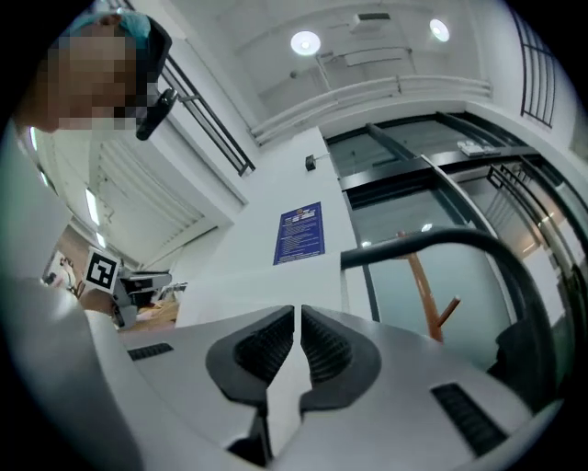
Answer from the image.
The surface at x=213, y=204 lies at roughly 1.1m from the camera.
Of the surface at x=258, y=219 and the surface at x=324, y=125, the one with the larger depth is the surface at x=324, y=125.
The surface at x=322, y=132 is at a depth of 2.3m.
